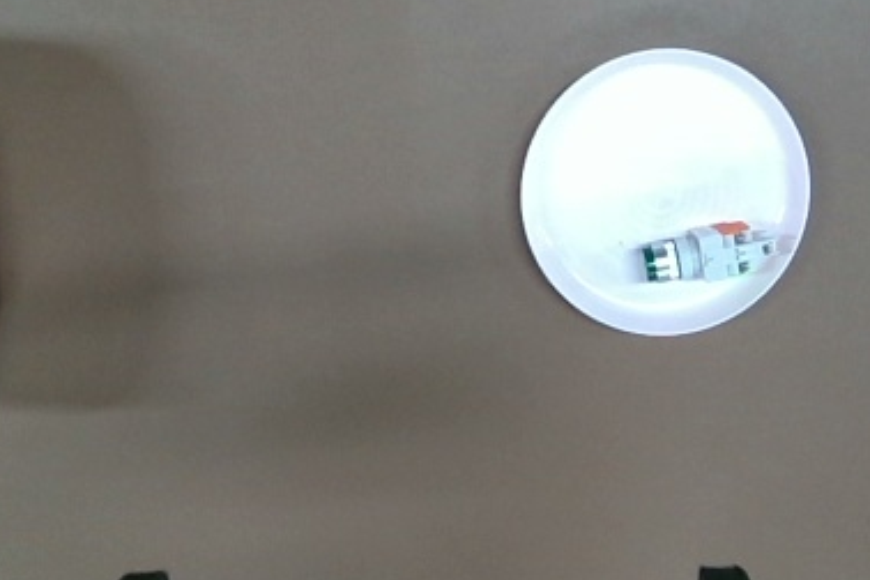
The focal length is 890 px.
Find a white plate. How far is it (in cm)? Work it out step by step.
Position in the image: (661, 143)
Opposite edges: (521, 192), (809, 192)
Size in pixels = 809 - 521 = 288 px
Actual size ≈ 18.6 cm
Depth = focal length · actual size / size in pixels = 890 · 18.6 / 288 = 57.5 cm
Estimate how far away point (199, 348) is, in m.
0.618
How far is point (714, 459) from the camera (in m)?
0.620
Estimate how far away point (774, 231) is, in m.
0.583
